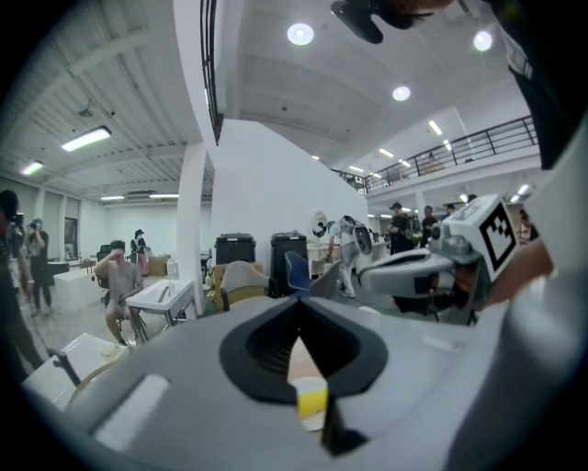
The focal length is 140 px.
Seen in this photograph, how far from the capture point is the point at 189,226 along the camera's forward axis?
1.500m

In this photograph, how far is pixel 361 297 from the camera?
6.645 ft

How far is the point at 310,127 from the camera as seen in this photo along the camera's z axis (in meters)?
5.681

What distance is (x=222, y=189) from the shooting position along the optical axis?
249.6cm

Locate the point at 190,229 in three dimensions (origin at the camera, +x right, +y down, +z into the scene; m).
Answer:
(-1.300, -0.008, 1.503)

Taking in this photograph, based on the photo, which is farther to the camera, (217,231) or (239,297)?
(217,231)

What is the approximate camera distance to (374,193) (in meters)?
5.251

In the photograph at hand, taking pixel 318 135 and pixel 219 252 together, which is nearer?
pixel 219 252

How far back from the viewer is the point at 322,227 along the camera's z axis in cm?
328.1

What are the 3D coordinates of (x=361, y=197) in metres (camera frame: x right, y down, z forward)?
(2.064, -1.003, 3.892)

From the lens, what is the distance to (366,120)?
15.846ft

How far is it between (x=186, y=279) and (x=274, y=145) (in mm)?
3124

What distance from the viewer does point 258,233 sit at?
269.9cm

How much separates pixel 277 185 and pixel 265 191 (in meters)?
0.309

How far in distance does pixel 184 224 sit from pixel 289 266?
1441mm

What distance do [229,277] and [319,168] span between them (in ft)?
10.562

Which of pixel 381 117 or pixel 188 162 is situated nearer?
pixel 188 162

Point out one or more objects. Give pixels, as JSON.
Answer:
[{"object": "cob", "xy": [310, 399]}]
